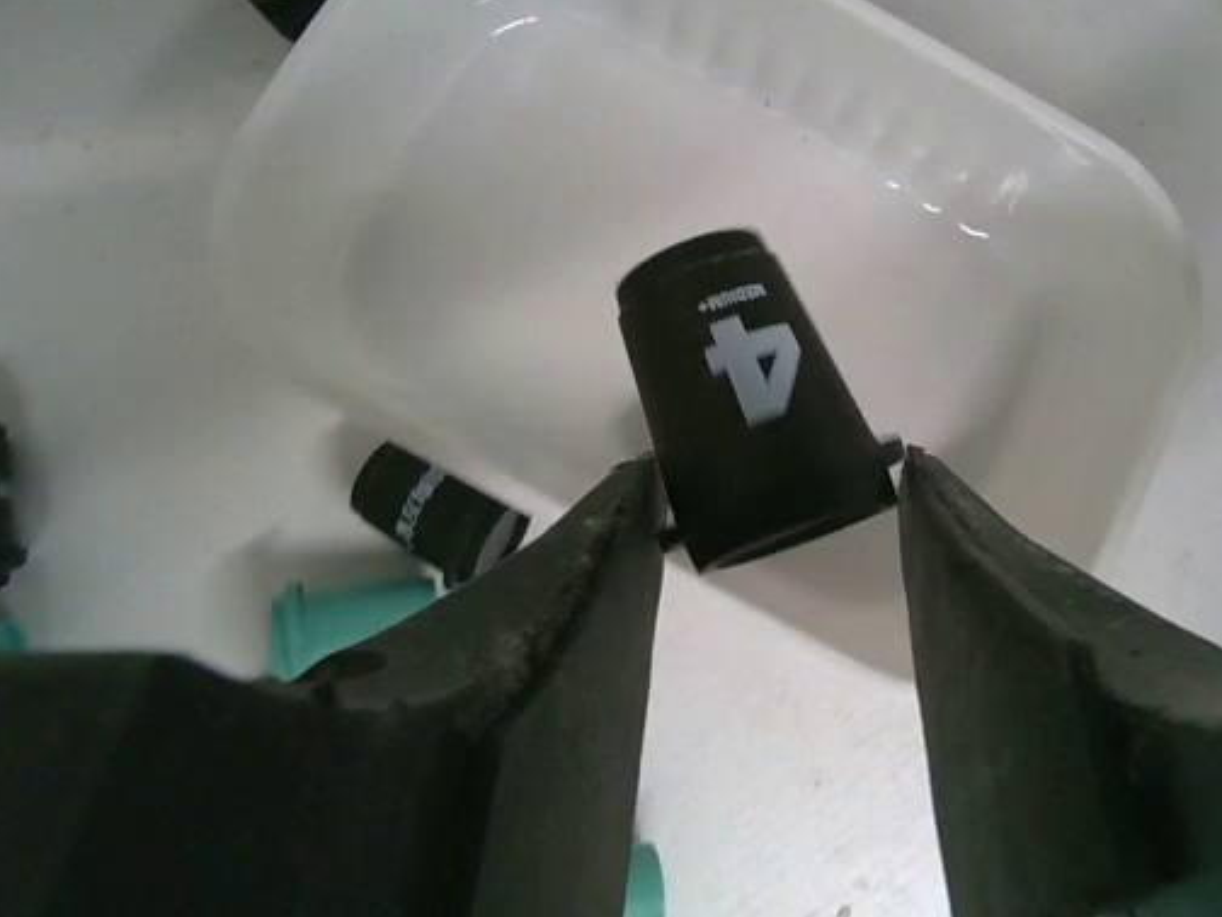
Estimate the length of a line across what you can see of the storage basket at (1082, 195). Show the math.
Actual size: about 24.4 cm
Edge pixels: (301, 43), (1137, 500)
Apparent size = sqrt((1137 - 301)^2 + (500 - 43)^2) = 953 px
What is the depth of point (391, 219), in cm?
29.2
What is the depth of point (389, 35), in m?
0.263
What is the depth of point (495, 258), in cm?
29.5
